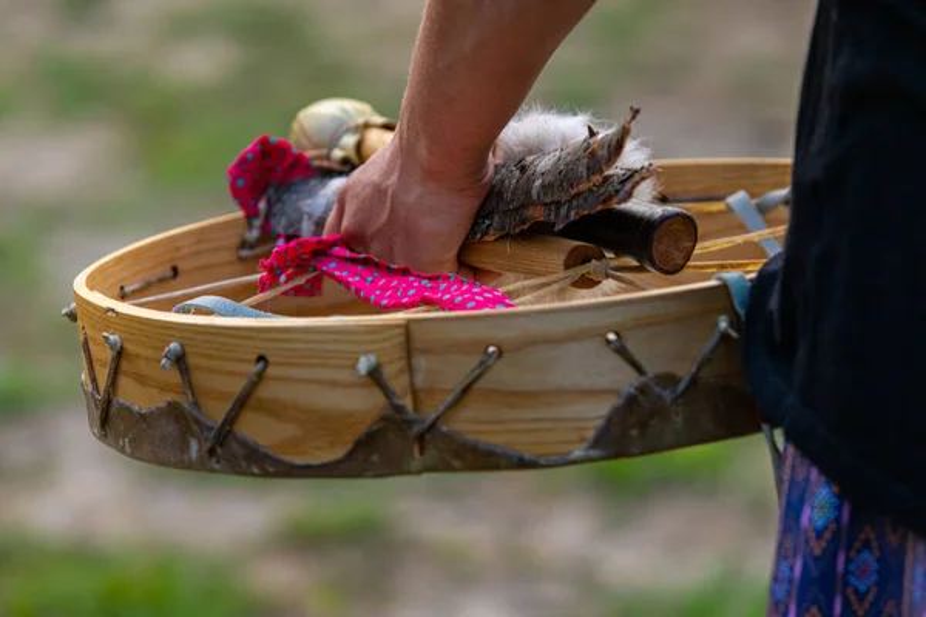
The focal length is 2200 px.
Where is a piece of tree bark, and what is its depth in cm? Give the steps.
Position in the image: (559, 184)
Endpoints: (473, 222), (650, 165)
Size in the image = √((650 − 473)² + (222 − 165)²) = 186 px
Real size ≈ 12.0 cm
Distance = focal length × real size / size in the image = 2200 × 12.0 / 186 = 141.9 cm
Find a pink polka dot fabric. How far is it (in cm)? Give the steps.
Position in the image: (371, 276)
Endpoints: (263, 261), (513, 304)
Size in the image = √((513 − 263)² + (304 − 261)²) = 254 px
Real size ≈ 16.8 cm
Distance = focal length × real size / size in the image = 2200 × 16.8 / 254 = 145.5 cm
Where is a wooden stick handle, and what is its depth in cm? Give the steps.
Position in the image: (638, 233)
Endpoints: (531, 229), (696, 241)
Size in the image = √((696 − 531)² + (241 − 229)²) = 165 px
Real size ≈ 10.6 cm
Distance = focal length × real size / size in the image = 2200 × 10.6 / 165 = 141.3 cm
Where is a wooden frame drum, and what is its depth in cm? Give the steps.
Position in the image: (420, 357)
Endpoints: (87, 381), (735, 338)
Size in the image = √((735 − 87)² + (381 − 338)²) = 649 px
Real size ≈ 39.1 cm
Distance = focal length × real size / size in the image = 2200 × 39.1 / 649 = 132.5 cm
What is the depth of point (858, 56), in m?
1.158
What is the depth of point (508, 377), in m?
1.307
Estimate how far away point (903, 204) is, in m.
1.151
